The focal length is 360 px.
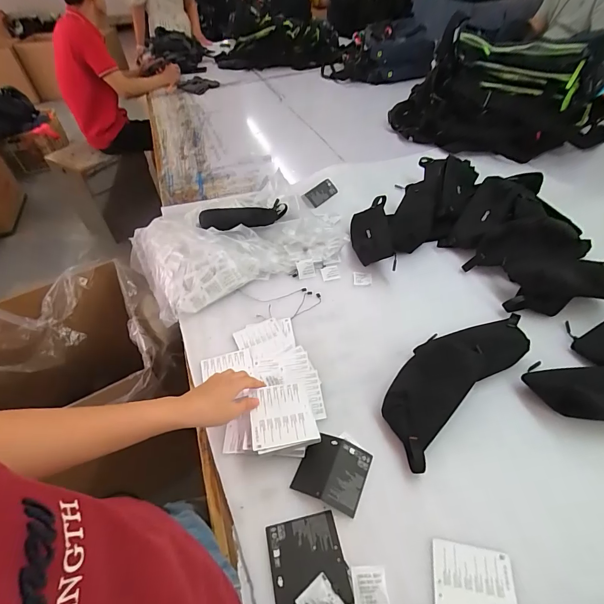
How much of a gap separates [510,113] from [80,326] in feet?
5.034

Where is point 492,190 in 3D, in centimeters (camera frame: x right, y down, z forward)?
(45.4, -26.6, 85.8)

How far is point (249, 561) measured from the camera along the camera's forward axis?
44.5 cm

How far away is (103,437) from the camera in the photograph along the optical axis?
396 mm

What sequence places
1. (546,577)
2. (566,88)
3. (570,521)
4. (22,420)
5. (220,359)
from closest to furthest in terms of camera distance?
1. (22,420)
2. (546,577)
3. (570,521)
4. (220,359)
5. (566,88)

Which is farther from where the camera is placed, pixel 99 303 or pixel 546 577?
pixel 99 303

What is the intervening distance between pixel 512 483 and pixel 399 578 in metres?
0.213

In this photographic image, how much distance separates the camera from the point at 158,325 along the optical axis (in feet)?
4.223

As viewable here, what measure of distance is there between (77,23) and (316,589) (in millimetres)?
2348

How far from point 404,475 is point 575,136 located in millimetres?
1297

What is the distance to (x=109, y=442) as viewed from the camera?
402 millimetres

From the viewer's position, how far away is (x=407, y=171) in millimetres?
1078

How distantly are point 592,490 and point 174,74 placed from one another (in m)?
2.610

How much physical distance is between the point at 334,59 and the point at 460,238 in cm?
196.7

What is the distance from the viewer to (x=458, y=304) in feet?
2.357

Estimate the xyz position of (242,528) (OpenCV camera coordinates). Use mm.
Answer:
(-78, 297, 470)

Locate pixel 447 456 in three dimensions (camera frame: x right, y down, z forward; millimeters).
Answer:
(210, 224, 520)

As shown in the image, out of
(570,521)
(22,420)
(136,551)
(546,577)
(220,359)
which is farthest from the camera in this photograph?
(220,359)

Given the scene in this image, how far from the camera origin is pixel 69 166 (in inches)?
75.61

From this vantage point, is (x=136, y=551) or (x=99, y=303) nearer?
(x=136, y=551)

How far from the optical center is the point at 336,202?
1030 millimetres

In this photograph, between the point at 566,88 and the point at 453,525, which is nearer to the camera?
the point at 453,525

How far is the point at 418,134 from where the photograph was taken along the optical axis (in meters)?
1.399
